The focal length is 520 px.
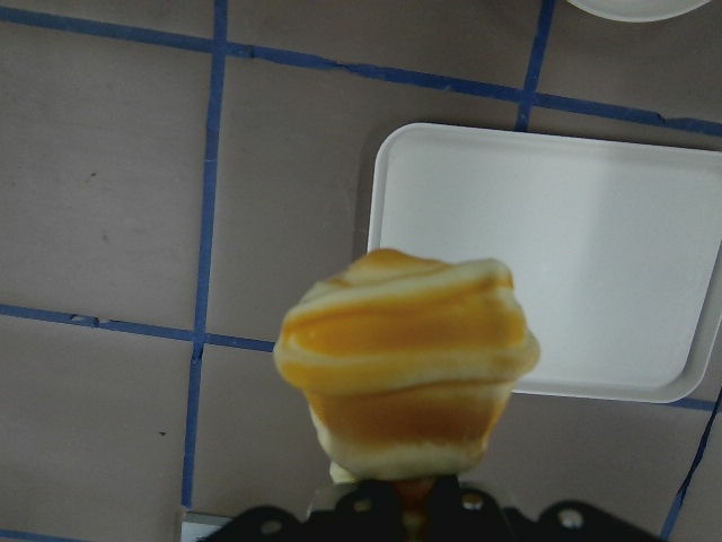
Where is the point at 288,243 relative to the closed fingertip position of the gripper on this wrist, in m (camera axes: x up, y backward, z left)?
(0.080, -0.278, 0.078)

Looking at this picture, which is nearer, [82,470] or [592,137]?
[592,137]

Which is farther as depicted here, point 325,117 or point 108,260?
point 108,260

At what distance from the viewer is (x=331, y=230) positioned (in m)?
0.434

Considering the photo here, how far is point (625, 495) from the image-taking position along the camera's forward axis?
511 millimetres

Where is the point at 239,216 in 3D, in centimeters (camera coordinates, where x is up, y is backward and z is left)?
(4.2, -43.1, 10.6)

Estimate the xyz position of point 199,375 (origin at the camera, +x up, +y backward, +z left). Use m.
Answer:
(-0.098, -0.473, 0.153)

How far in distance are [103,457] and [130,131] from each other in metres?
0.311

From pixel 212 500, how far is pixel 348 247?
0.957 feet

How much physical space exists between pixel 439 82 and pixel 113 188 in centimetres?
27.4

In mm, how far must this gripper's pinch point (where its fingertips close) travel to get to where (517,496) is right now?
411

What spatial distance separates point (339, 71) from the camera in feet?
1.305

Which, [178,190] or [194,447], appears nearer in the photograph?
[178,190]

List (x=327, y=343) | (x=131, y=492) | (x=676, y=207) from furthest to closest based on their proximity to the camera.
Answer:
(x=131, y=492), (x=676, y=207), (x=327, y=343)

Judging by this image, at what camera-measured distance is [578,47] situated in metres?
0.393

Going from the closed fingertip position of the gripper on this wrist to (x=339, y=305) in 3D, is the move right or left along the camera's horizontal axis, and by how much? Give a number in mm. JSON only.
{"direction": "left", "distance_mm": 18}

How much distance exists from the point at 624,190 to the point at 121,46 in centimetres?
40.9

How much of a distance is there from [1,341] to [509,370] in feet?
1.644

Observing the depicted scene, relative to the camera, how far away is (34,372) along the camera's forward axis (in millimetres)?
473

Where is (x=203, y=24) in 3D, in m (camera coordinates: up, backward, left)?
(0.181, -0.388, 0.122)

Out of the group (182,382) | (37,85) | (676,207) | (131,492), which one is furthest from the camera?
(131,492)

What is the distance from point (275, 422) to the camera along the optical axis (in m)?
0.488

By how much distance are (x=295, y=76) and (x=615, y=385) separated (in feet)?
1.266

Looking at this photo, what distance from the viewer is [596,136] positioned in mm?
412

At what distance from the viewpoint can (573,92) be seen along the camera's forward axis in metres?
0.402

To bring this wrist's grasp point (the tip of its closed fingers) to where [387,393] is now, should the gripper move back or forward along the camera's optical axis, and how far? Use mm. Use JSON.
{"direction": "back", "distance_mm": 35}

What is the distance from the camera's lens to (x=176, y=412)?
1.591 feet
